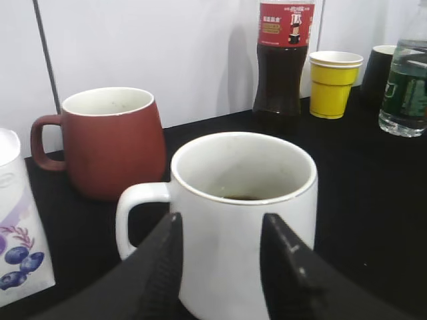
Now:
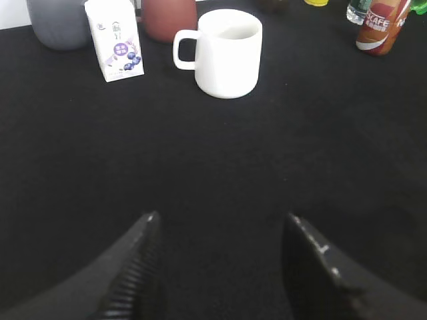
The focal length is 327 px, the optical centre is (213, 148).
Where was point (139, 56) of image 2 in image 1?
[38, 251]
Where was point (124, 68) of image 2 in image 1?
[0, 285]
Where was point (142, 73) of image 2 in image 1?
[50, 283]
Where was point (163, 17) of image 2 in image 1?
[101, 158]
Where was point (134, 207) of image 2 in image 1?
out of view
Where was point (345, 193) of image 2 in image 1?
out of view
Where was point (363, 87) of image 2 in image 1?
out of view
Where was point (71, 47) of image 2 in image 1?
out of view
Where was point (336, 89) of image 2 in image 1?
out of view
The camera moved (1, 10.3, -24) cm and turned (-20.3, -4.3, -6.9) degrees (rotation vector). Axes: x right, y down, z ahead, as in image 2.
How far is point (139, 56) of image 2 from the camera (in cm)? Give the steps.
In image 1: (38, 251)
Lens distortion: small
Corrected for the turn = (38, 251) rotated by (20.3, 4.3, 6.9) degrees = (70, 112)
Parallax in x = 70 - 139 = -69 px
Pixels from centre = 70 - 213 = -143 px
Depth = (focal length * move right - pixels from centre * move ahead) / parallax = (327 * 1 - (-143) * (-24)) / (-69) = (327 - 3432) / (-69) = -3105 / (-69) = 45.0 cm
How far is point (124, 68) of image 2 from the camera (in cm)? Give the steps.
In image 1: (0, 285)
Lens distortion: small
Corrected for the turn = (0, 285) rotated by (20.3, 4.3, 6.9) degrees = (39, 137)
Parallax in x = 39 - 124 = -85 px
Pixels from centre = 39 - 213 = -174 px
Depth = (focal length * move right - pixels from centre * move ahead) / parallax = (327 * 1 - (-174) * (-24)) / (-85) = (327 - 4176) / (-85) = -3849 / (-85) = 45.3 cm
